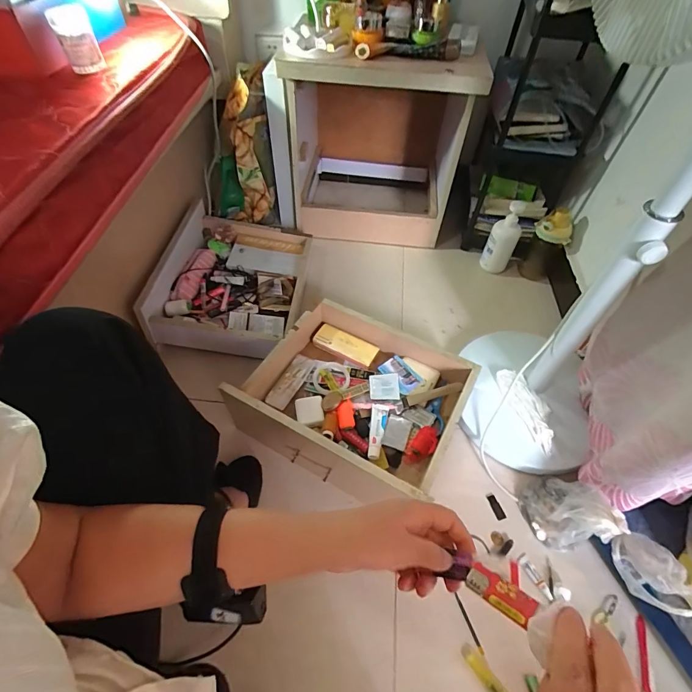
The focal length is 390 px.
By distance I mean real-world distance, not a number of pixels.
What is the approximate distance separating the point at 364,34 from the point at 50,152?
0.688 metres

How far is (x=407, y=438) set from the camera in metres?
0.739

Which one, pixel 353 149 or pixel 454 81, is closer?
pixel 454 81

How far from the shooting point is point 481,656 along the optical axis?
58.2 cm

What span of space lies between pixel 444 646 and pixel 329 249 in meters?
0.967

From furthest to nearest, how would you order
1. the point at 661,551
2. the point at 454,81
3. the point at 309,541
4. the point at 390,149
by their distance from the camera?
the point at 390,149, the point at 454,81, the point at 661,551, the point at 309,541

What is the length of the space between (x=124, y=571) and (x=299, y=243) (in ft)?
2.876

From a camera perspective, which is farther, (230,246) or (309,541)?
(230,246)

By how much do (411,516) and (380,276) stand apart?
0.858 m

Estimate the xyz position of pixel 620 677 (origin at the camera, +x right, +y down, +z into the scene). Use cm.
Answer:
(14.8, 17.9, 20.9)

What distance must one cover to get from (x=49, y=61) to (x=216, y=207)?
469 mm

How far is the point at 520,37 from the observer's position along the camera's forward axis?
38.34 inches

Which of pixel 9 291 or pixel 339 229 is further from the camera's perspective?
pixel 339 229

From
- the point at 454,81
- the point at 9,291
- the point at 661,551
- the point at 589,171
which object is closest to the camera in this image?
the point at 9,291

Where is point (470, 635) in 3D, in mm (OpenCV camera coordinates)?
(192, 447, 598)

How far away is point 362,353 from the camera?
2.744 ft

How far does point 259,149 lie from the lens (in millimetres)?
1027

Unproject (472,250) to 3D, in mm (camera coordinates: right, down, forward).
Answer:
(373, -283, 1148)

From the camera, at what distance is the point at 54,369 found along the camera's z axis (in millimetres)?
397

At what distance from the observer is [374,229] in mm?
1136

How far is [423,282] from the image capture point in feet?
3.536

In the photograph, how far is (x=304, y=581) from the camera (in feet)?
2.084

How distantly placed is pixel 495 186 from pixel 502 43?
346 millimetres
